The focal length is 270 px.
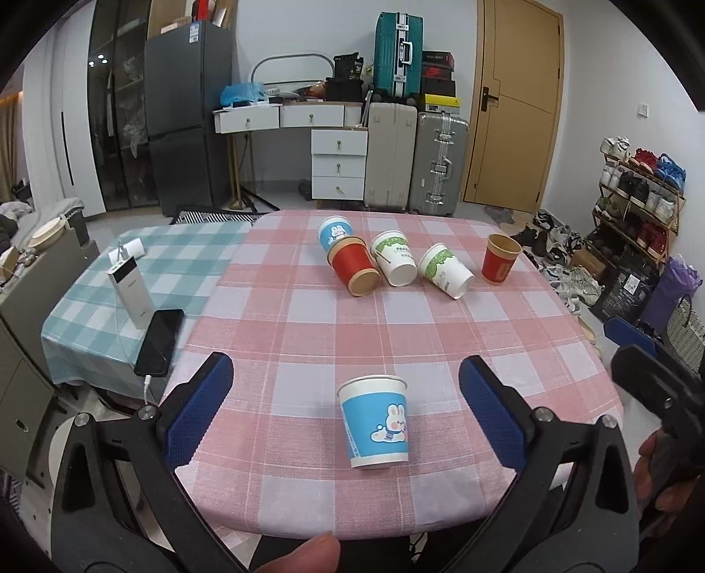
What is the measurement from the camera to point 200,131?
1442 millimetres

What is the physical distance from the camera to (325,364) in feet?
1.119

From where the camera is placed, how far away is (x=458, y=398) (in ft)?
0.979

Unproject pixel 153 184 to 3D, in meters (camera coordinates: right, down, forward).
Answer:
(-1.610, -0.775, 1.758)

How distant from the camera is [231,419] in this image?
263 millimetres

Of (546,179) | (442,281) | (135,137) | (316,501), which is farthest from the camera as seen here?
(546,179)

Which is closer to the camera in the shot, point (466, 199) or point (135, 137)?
point (135, 137)

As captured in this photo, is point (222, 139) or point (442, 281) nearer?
point (442, 281)

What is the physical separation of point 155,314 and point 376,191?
1.570 meters

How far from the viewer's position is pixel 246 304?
423mm

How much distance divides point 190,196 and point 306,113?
104.4 centimetres

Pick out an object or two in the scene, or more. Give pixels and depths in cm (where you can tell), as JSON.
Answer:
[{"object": "black phone", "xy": [160, 342], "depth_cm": 42.8}, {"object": "white power bank", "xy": [130, 291], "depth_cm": 42.4}, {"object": "red cup", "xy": [354, 269], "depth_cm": 43.0}, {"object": "shoe rack", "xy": [639, 199]}, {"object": "green checked cloth", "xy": [185, 260], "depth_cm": 67.6}, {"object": "pink checked cloth", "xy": [309, 335], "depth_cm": 38.0}]

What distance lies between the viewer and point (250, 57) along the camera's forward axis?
1501 mm

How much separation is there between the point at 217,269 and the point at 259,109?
50.58 inches

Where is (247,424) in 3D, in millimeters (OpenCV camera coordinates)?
(-112, 168, 261)

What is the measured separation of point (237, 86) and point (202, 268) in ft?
5.337

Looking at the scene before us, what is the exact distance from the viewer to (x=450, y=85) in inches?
55.24

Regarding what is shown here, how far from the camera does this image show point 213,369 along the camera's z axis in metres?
0.098
